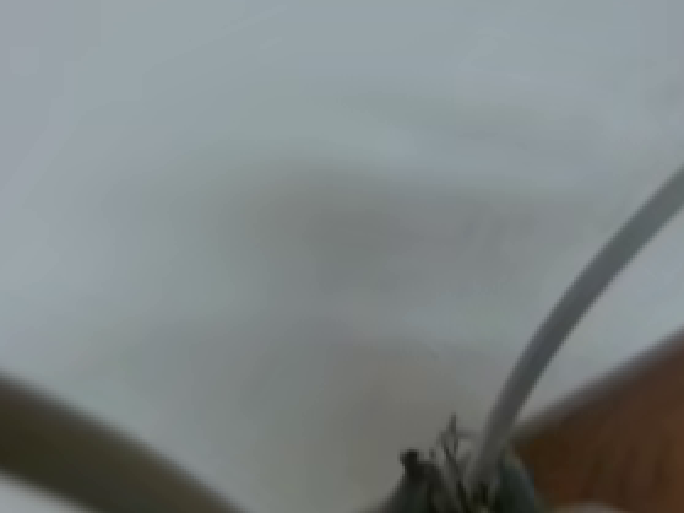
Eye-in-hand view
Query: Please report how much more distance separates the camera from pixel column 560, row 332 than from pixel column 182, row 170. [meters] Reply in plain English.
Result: About 0.114 m further away.
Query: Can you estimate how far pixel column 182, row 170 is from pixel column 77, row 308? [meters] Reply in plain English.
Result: Estimated: 0.050 m.
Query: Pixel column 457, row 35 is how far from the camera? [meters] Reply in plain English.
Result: Roughly 0.238 m from the viewpoint.
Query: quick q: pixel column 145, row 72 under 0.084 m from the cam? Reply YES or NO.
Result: NO
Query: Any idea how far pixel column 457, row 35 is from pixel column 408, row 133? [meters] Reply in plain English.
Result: That's roughly 0.034 m.
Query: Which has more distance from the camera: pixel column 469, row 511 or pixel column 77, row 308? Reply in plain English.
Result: It's pixel column 77, row 308.
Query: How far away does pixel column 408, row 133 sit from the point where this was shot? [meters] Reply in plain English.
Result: About 0.251 m.
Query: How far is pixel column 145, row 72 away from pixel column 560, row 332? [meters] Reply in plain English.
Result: About 0.212 m apart.
